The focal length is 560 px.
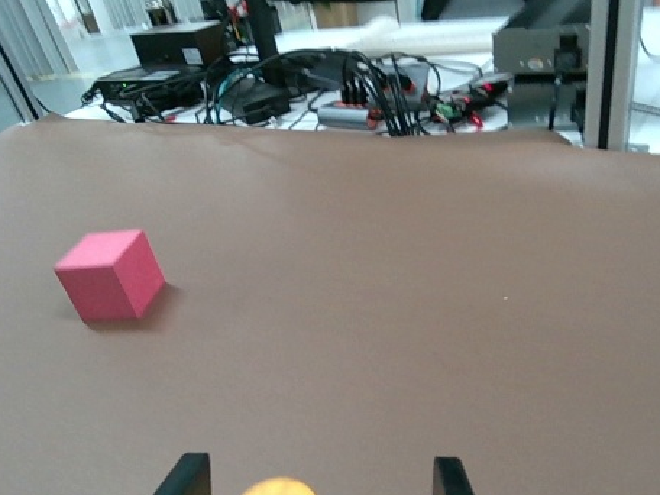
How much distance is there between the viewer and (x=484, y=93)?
0.83 metres

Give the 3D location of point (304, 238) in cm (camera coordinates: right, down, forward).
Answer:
(-2.5, -0.9, 57.5)

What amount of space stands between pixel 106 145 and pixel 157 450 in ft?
2.48

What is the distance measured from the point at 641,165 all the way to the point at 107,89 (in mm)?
1092

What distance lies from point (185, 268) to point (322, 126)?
41.2 centimetres

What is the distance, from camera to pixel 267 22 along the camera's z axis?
1.12 meters

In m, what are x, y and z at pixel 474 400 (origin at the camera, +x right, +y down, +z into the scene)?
(0.092, 0.097, 0.348)

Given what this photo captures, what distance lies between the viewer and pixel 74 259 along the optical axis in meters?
0.50

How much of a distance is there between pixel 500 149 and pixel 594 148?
0.11 metres

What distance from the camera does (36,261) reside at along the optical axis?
0.66 metres

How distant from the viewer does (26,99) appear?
4.036ft

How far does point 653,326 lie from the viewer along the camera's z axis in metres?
0.37

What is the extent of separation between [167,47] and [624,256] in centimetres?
108.6

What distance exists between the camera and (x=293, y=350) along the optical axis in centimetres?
42.6

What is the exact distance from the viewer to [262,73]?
3.627 feet

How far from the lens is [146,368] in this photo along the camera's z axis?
444mm

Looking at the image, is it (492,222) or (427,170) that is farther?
(427,170)

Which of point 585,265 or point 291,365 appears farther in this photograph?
point 585,265

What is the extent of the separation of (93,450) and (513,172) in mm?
476

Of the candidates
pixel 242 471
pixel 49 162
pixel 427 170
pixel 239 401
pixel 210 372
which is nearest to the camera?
pixel 242 471

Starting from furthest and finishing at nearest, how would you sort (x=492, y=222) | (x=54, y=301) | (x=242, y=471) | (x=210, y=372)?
(x=54, y=301) → (x=492, y=222) → (x=210, y=372) → (x=242, y=471)

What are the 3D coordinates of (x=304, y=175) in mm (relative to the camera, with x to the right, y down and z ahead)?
(-31, -88, 711)

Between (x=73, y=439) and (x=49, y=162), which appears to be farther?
(x=49, y=162)
